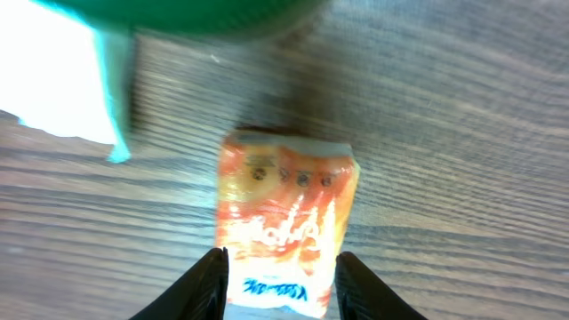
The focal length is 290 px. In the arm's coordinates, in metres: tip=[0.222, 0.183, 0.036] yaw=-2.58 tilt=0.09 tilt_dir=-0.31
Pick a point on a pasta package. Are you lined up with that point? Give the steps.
Pasta package: at (289, 176)
Where the gripper would land: (284, 238)
Error right in the image ≈ 0.001 m
Error up in the image ≈ 0.024 m
Image right, in the arm's axes = (cos(yaw), sin(yaw)) = (cos(-2.58), sin(-2.58)) = (-0.846, -0.533)
Image up, in the arm's axes = (-sin(yaw), cos(yaw)) = (0.533, -0.846)
Move = error right × image right + error up × image up = 0.001 × (-0.846, -0.533) + 0.024 × (0.533, -0.846) = (0.012, -0.021) m
Goal = tip + move = (0.222, 0.183) + (0.012, -0.021) = (0.234, 0.162) m
Distance to move = √(0.012² + (-0.021)²) = 0.024 m
Lined up (within 0.02 m)? 0.024 ≥ 0.02, so no
